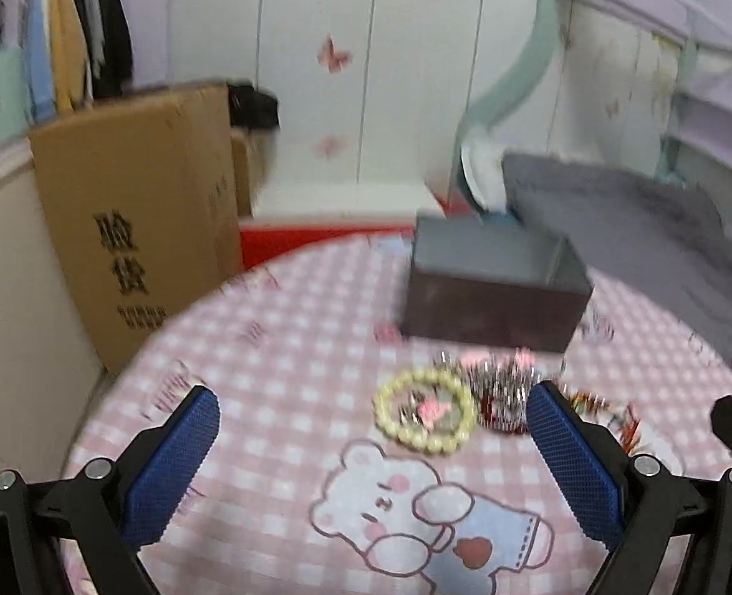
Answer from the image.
1. Estimate the camera's range to the point at column 439, row 426. Answer in m.
0.23
2. Quick check: how far is the grey box located at column 495, row 299 from the point at column 280, row 232 (m)?
0.99
3. What is the depth value of the point at column 497, row 215 (m)?
1.18
4. If I'm looking through this camera, how far away is the grey box located at column 495, row 299 (m)?
0.28
